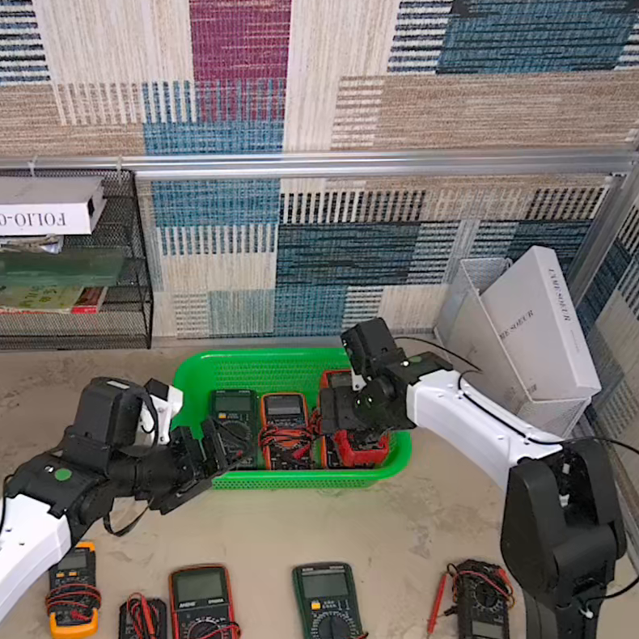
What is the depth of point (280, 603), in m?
0.891
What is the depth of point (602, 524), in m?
0.556
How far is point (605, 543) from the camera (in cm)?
56.1
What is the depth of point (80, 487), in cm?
55.8
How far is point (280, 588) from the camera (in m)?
0.905
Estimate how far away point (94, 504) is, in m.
0.571
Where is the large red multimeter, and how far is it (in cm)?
(205, 634), 83.0 cm
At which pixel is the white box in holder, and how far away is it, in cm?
(531, 311), 98.3 cm
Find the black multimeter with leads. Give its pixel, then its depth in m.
(141, 622), 0.839 m
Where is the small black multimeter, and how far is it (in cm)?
(468, 635), 83.3 cm
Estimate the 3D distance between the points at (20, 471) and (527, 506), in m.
0.457
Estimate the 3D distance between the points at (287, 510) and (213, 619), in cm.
22.0
